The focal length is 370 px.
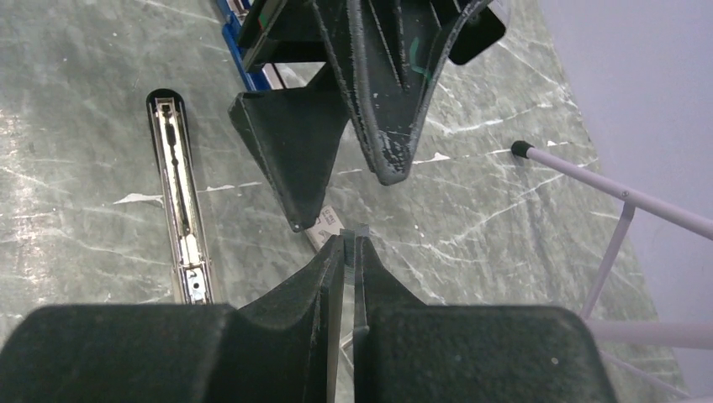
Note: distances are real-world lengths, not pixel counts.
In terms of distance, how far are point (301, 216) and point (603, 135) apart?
1.743ft

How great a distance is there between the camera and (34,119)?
27.2cm

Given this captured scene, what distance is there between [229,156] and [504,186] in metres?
0.32

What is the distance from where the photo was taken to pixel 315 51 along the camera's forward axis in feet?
0.64

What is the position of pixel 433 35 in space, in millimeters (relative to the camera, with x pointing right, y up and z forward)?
(30, 70, 156)

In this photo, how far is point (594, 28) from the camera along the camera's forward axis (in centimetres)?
52.3

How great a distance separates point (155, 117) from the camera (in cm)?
28.3

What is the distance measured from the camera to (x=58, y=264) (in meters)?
0.26

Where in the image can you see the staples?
[351,232]

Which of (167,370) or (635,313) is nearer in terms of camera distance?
(167,370)

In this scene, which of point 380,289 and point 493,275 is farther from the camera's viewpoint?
point 493,275

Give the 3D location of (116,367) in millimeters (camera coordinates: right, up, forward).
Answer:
(-21, -14, 30)

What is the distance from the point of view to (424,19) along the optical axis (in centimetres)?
15.3

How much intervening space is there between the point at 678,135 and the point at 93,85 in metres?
0.64

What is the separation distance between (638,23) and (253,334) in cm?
62.7

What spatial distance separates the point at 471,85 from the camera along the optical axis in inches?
18.55

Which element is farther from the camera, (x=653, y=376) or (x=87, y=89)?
(x=653, y=376)

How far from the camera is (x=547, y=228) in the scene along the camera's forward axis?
1.502 ft
